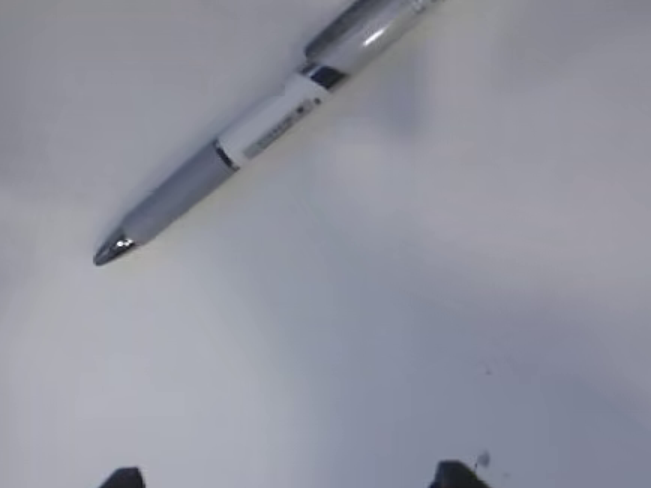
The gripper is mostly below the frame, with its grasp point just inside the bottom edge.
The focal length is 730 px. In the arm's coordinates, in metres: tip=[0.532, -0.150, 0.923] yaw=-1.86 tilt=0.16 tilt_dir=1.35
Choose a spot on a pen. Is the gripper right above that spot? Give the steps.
Pen: pixel (369, 26)
Spot straight below the gripper: (335, 251)
Offset right in the picture ≈ 0.007 m
Offset up in the picture ≈ 0.064 m
Picture right, in the arm's axes = (cos(yaw), sin(yaw)) = (cos(-1.86), sin(-1.86)) = (-0.285, -0.958)
Picture up, in the arm's axes = (-sin(yaw), cos(yaw)) = (0.958, -0.285)
Move = offset right · picture right + offset up · picture up = 0.007 · (-0.285, -0.958) + 0.064 · (0.958, -0.285) = (0.059, -0.025) m
New position = tip + move = (0.532, -0.150) + (0.059, -0.025) = (0.591, -0.175) m
Distance to move = √(0.059² + (-0.025)²) = 0.064 m
Lined up (within 0.02 m)? 0.064 ≥ 0.02, so no
